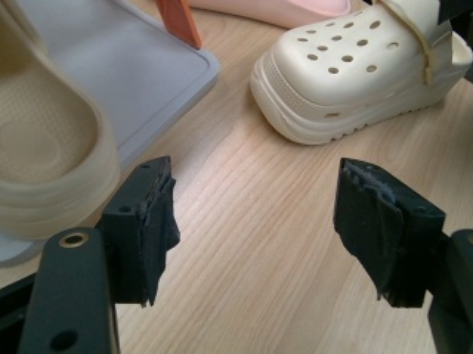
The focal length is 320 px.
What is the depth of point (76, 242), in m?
0.07
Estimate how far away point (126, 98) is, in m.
0.26
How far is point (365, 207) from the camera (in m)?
0.09
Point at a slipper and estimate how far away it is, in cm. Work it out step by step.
Pixel: (356, 70)
Edge pixels: (259, 103), (456, 34)
Size in pixels = √((456 − 259)² + (103 − 34)²) = 209 px
Real size ≈ 16.4 cm
Distance = focal length × real size ÷ size in pixels = 320 × 16.4 ÷ 209 = 25.1 cm
